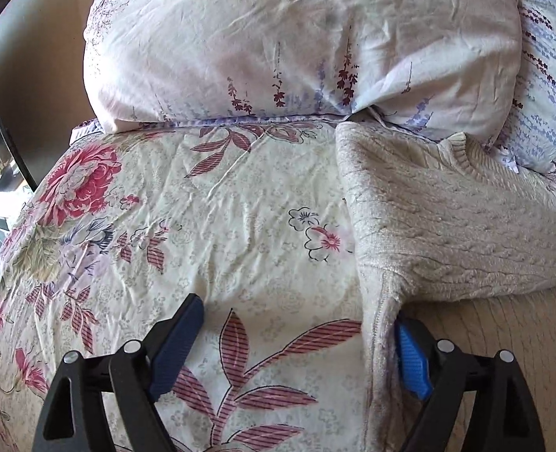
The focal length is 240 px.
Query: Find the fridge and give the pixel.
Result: I don't see any fridge in this image.
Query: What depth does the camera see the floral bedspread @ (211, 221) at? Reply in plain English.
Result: I'd estimate 15.0 cm.
